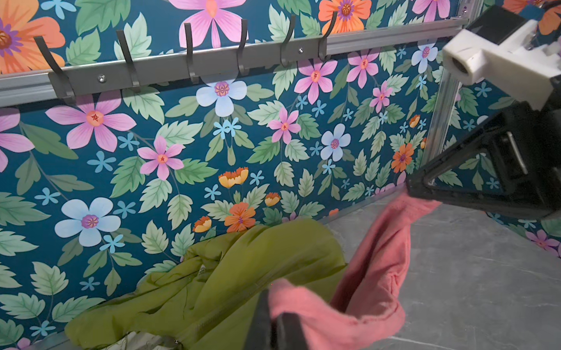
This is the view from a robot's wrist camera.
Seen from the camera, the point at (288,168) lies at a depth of 22.9 in.
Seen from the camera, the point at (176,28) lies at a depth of 14.3 in.
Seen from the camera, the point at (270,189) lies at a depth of 22.9 in.
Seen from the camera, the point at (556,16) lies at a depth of 19.0 in.
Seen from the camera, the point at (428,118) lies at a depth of 28.9 in.
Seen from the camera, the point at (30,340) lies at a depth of 18.6 in.
